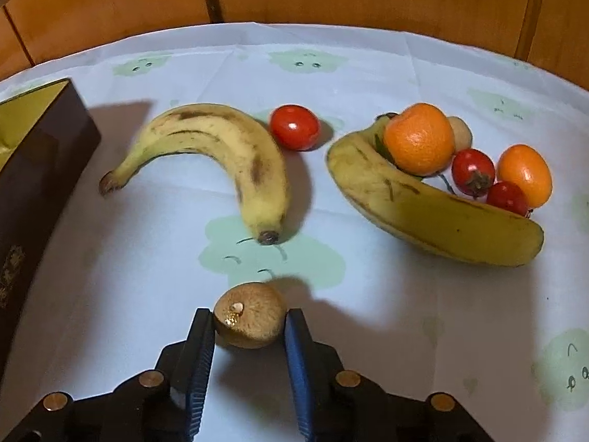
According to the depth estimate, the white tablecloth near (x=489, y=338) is 11.0 centimeters from the camera.
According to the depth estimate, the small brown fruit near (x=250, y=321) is 11.3 centimeters from the camera.
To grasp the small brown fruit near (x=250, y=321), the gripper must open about 2.7 centimeters.
